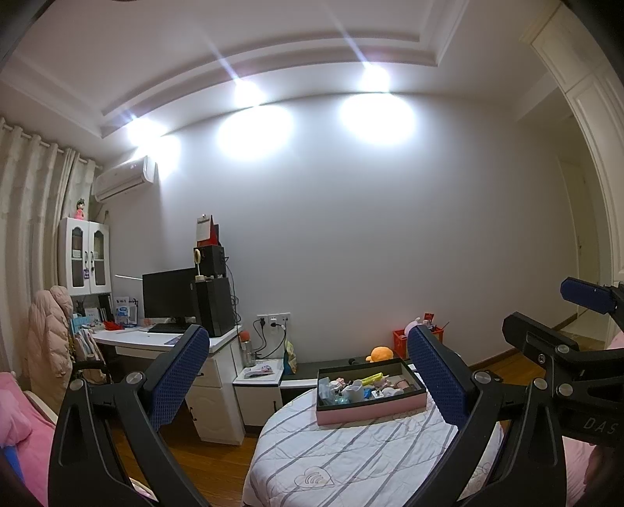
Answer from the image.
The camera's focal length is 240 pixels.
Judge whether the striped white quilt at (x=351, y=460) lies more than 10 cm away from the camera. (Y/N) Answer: Y
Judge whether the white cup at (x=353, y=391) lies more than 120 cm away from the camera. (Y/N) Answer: N
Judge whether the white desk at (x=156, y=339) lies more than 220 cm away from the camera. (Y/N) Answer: N
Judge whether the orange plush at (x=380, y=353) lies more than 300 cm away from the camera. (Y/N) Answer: N
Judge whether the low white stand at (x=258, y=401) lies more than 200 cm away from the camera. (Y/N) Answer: N
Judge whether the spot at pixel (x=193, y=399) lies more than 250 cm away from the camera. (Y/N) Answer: N
